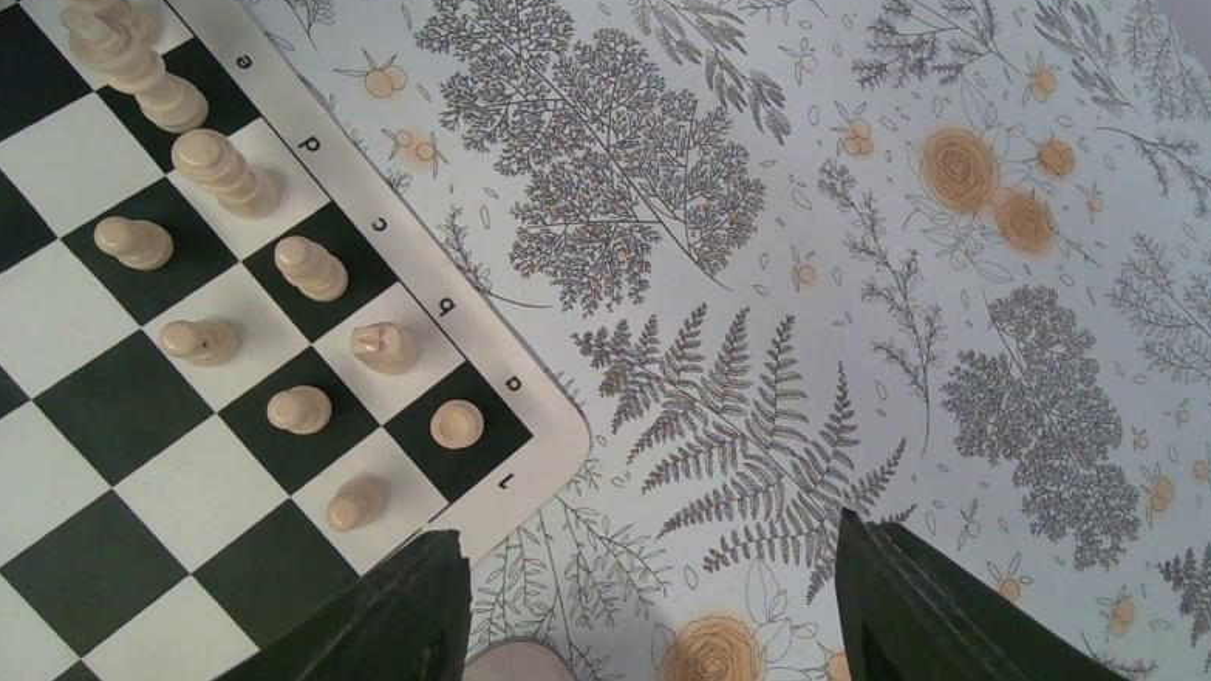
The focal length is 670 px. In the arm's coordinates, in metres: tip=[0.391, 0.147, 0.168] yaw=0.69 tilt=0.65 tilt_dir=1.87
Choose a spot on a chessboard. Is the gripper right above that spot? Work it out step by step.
Chessboard: pixel (175, 551)
Going straight down, the gripper lands at: (556, 485)
Offset right in the picture ≈ -0.122 m
Offset up in the picture ≈ -0.020 m
Picture right, in the arm's axes = (cos(yaw), sin(yaw)) = (cos(0.69), sin(0.69)) = (0.771, 0.637)
Picture up, in the arm's axes = (-sin(yaw), cos(yaw)) = (-0.637, 0.771)
Move = offset right * picture right + offset up * picture up = -0.122 * (0.771, 0.637) + (-0.020) * (-0.637, 0.771) = (-0.081, -0.093) m
Target = tip + move = (0.391, 0.147) + (-0.081, -0.093) = (0.310, 0.054) m
Length of the move = sqrt((-0.081)^2 + (-0.093)^2) = 0.123 m
Lined up (within 0.02 m)? 0.123 >= 0.02, so no
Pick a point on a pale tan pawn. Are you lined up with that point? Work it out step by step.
Pale tan pawn: pixel (107, 45)
Going straight down, the gripper lands at: (556, 485)
Offset right in the picture ≈ -0.131 m
Offset up in the picture ≈ 0.124 m
Picture right, in the arm's axes = (cos(yaw), sin(yaw)) = (cos(0.69), sin(0.69)) = (0.771, 0.637)
Picture up, in the arm's axes = (-sin(yaw), cos(yaw)) = (-0.637, 0.771)
Move = offset right * picture right + offset up * picture up = -0.131 * (0.771, 0.637) + 0.124 * (-0.637, 0.771) = (-0.180, 0.012) m
Target = tip + move = (0.391, 0.147) + (-0.180, 0.012) = (0.211, 0.159) m
Length of the move = sqrt((-0.180)^2 + 0.012^2) = 0.180 m
Lined up (within 0.02 m)? 0.180 >= 0.02, so no
